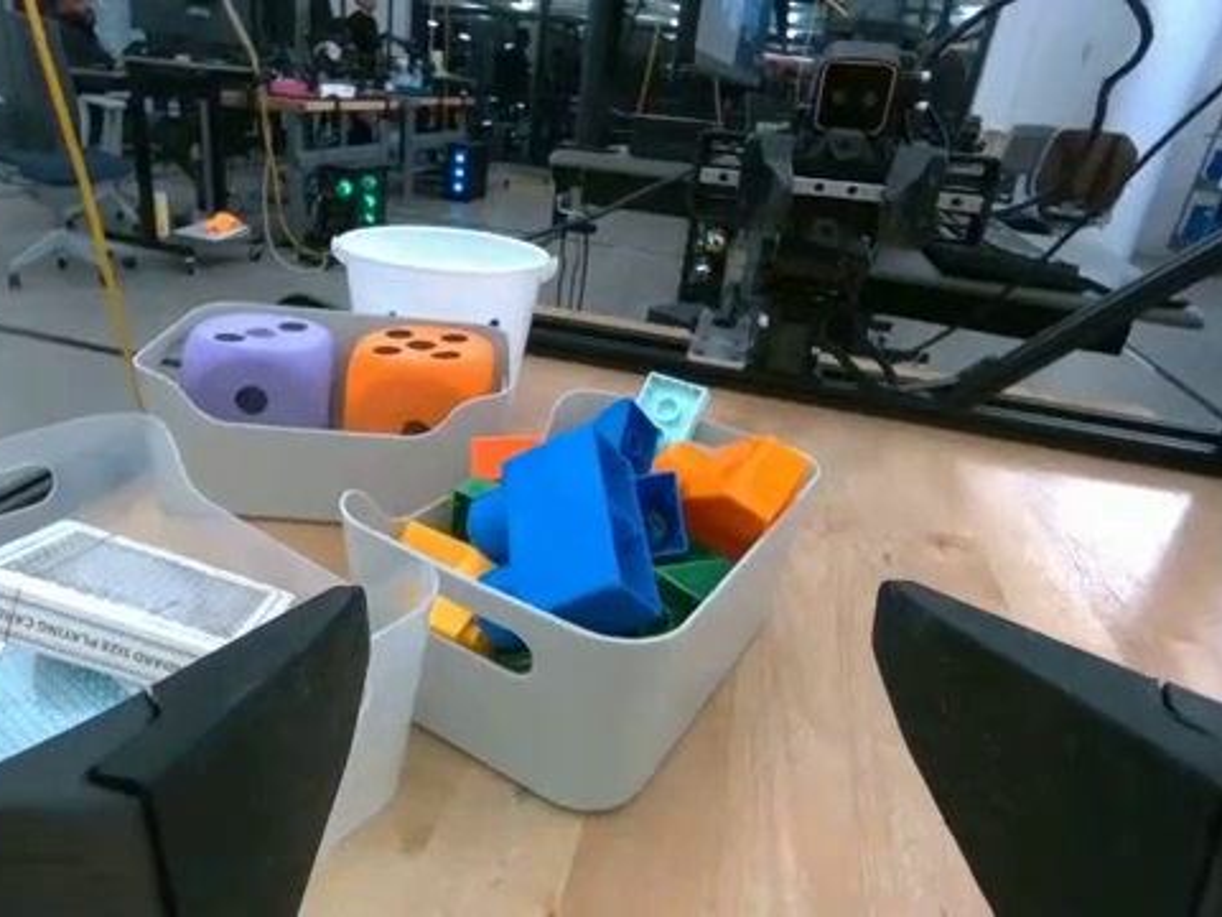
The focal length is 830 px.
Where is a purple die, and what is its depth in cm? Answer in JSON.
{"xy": [258, 370], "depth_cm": 44.8}
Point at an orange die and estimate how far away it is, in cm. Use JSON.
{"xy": [418, 375], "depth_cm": 45.0}
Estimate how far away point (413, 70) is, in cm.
465.1
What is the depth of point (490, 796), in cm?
29.4
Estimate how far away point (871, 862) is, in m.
0.284
